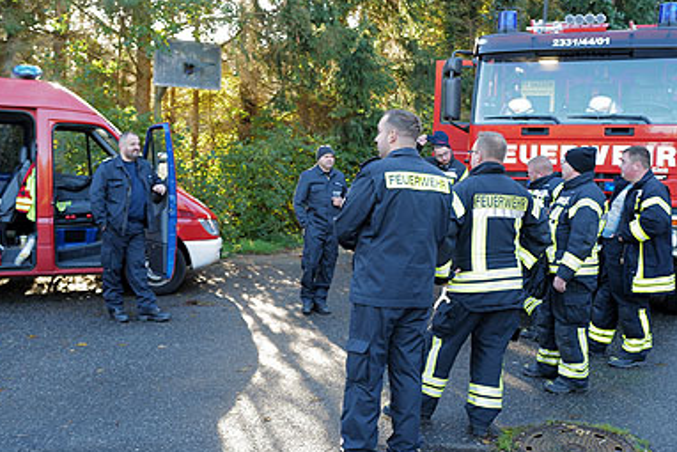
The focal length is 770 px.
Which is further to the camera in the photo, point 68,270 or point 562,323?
point 68,270

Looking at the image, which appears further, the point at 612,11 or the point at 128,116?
the point at 612,11

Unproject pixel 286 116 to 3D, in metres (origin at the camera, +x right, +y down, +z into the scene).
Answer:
(-1.02, -2.16, 15.17)

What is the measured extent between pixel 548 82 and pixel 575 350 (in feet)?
11.6

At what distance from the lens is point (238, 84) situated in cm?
1550

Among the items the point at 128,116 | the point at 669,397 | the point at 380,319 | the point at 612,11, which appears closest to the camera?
the point at 380,319

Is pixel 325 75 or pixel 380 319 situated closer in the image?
pixel 380 319

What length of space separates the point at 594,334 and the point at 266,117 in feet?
31.3

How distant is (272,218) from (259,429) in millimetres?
8900

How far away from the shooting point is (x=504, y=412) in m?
5.24

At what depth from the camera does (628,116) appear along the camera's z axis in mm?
7638

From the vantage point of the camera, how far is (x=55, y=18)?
45.0ft

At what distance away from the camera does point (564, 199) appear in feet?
19.1

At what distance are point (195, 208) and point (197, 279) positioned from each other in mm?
1466

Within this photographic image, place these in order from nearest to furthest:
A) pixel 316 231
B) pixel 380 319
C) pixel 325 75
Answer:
pixel 380 319 → pixel 316 231 → pixel 325 75

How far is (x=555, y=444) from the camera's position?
4.63 m

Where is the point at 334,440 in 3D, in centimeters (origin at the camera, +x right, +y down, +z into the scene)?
(-3, 129, 466)

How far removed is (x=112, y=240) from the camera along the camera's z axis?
7513mm

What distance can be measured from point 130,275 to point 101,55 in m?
7.65

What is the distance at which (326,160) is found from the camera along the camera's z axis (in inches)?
316

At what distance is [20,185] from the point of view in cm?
859

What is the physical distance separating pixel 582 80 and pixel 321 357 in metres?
4.01

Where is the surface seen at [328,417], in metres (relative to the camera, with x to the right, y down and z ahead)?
(-0.06, 1.26, 5.07)
